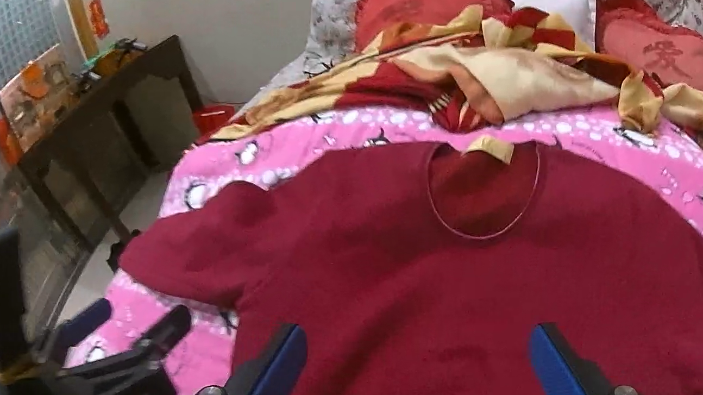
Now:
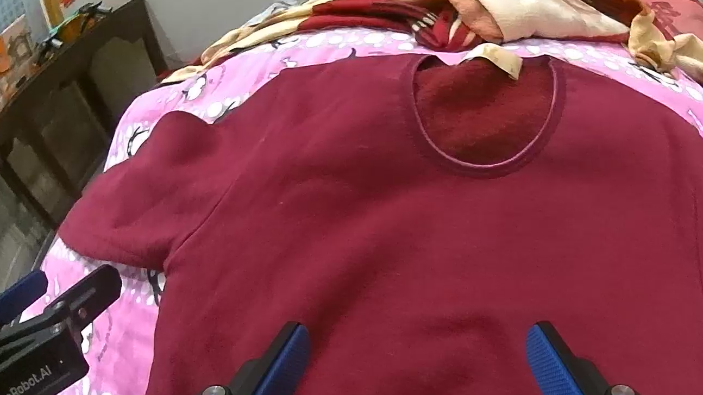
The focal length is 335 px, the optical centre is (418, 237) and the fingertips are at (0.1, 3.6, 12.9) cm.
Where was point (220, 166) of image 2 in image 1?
[280, 230]
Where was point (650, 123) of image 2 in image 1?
[617, 194]
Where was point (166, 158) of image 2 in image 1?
[234, 220]
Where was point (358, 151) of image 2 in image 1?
[388, 225]
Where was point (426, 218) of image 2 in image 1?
[438, 278]
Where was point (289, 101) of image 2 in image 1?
[333, 180]
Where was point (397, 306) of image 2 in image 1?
[415, 347]
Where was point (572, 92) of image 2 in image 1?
[553, 172]
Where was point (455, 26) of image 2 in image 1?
[464, 109]
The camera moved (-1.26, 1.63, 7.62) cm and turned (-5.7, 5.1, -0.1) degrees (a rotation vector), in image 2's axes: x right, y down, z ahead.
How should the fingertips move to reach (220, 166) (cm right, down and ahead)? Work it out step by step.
In image 1: (280, 230)
Lens distortion: too large to triangulate
Depth by eye ≈ 21.9 cm
Right of the camera ≈ -15.1 cm
Down from the camera ≈ -5.4 cm
From the fingertips = (right, down, depth) - fingertips = (-15.1, -5.4, 21.9) - (0.1, 3.6, 12.9) = (-15.2, -9.0, 9.0) cm
Between the fingers? no
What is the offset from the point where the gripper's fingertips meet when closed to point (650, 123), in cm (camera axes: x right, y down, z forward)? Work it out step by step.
In image 1: (617, 194)
Lens distortion: too large to triangulate
Depth by eye ≈ 17.6 cm
Right of the camera ≈ 15.6 cm
Down from the camera ≈ -7.7 cm
From the fingertips = (right, down, depth) - fingertips = (15.6, -7.7, 17.6) - (0.1, 3.6, 12.9) = (15.5, -11.3, 4.7) cm
Between the fingers? no
